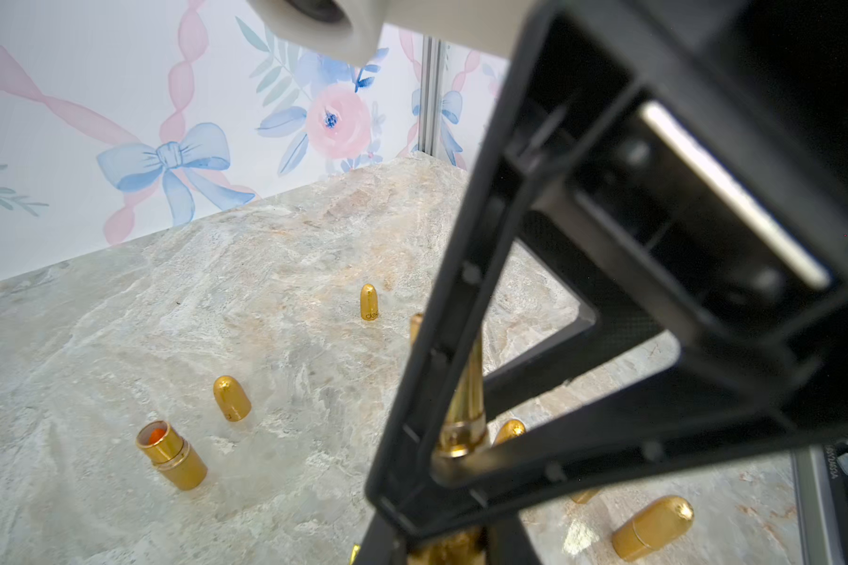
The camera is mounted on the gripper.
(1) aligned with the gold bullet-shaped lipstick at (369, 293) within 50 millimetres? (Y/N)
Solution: N
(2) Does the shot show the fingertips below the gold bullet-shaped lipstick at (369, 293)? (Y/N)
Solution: Y
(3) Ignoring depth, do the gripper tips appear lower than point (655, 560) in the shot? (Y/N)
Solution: N
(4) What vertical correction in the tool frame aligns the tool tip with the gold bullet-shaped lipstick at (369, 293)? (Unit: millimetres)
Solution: 72 millimetres down
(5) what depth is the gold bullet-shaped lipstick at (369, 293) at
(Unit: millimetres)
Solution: 341 millimetres
